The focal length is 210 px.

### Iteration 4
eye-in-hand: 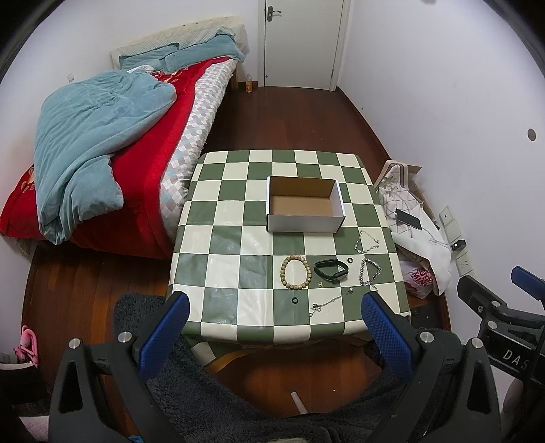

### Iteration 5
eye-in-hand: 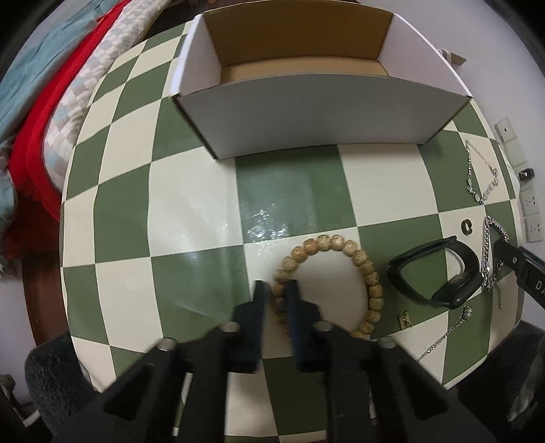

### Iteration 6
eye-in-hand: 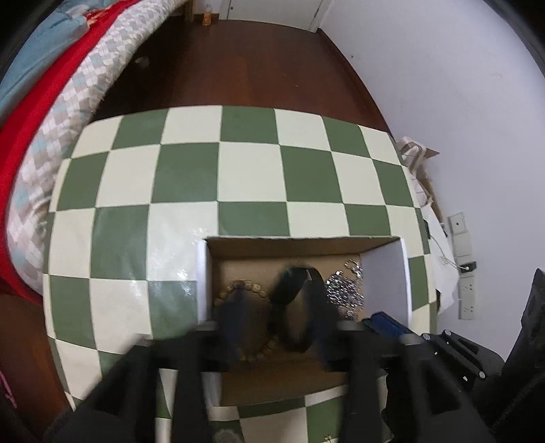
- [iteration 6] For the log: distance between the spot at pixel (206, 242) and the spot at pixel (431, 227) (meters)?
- 0.819 meters
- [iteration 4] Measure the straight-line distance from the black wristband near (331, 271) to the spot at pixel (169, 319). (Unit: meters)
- 0.422 meters
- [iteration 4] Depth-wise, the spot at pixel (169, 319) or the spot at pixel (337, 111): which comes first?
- the spot at pixel (169, 319)
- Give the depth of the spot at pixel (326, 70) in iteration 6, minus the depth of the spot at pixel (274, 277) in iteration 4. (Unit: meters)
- 0.643 meters
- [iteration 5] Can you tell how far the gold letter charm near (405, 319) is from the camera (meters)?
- 0.119 meters
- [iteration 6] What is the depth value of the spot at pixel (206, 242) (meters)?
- 0.137 meters
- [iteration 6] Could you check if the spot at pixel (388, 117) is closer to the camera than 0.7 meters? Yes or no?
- no
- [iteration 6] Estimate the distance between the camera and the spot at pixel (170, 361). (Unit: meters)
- 0.065 meters
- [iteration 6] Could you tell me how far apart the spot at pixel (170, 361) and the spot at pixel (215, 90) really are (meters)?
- 1.067 meters
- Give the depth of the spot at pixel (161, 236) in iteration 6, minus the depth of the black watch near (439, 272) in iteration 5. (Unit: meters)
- 0.067 meters
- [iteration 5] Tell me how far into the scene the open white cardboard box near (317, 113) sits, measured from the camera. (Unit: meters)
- 0.103 meters
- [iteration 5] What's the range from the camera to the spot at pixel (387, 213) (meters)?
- 0.131 meters
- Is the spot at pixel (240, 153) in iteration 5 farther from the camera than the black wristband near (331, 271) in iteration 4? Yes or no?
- no
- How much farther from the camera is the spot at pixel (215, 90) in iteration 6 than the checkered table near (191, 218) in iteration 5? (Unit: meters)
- 0.667 meters
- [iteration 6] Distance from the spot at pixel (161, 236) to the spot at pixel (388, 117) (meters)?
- 1.221 meters
